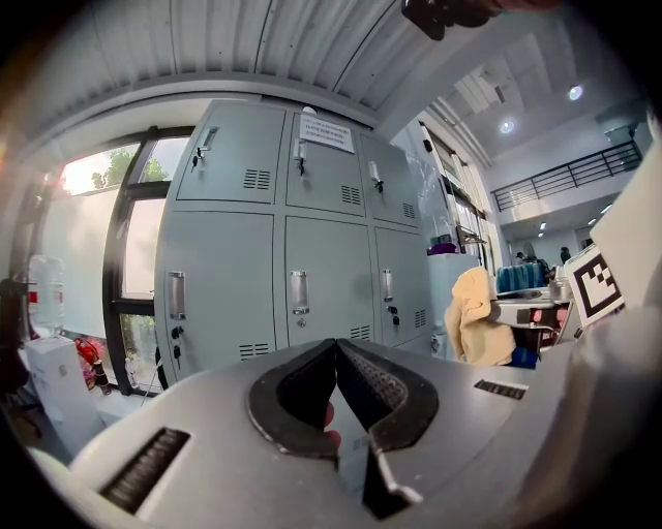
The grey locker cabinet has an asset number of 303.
Question: If you measured straight from the surface at x=327, y=189 to the surface at x=335, y=164 with a ruler, what would you get? Round it.
Answer: approximately 5 inches

Question: What's the z-distance of the surface at x=242, y=226 from the camera? Round it.
Answer: approximately 13 inches

Question: Work out how far the surface at x=388, y=189 is from the white paper notice seen at x=326, y=134. Round it.
Answer: approximately 13 inches

Question: Can you tell how far the white paper notice seen at x=326, y=134 is from the camera? Round it.
Answer: approximately 19 inches

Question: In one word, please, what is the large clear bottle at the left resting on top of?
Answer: Dispenser

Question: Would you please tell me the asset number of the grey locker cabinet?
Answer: Asset number 303

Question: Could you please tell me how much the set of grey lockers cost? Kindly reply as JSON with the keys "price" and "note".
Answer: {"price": null, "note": "The photo doesn't show what the lockers cost, so I can't tell."}

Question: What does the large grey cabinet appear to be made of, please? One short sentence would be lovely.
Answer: It appears to be made of painted metal.

